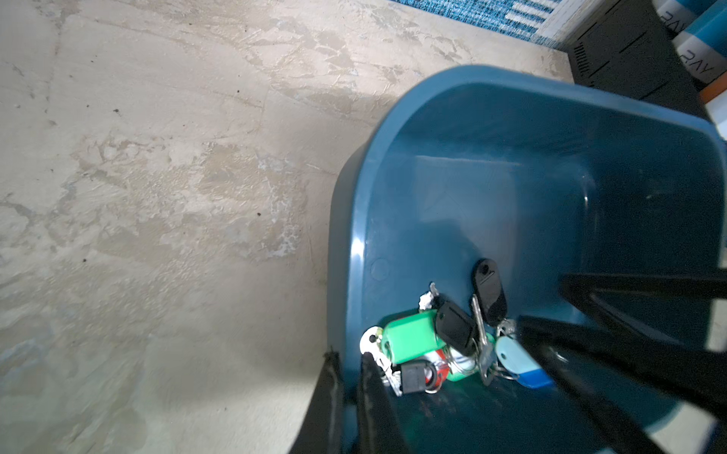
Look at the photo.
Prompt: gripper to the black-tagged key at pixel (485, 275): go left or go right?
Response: right

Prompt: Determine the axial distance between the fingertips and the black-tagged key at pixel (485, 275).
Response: around 8.5 centimeters

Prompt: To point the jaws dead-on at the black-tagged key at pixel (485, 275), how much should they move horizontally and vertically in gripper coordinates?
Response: right 9.6 centimeters and down 2.8 centimeters

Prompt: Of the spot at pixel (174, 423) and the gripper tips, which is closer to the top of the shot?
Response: the gripper tips

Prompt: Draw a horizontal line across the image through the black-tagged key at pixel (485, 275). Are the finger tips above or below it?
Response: below

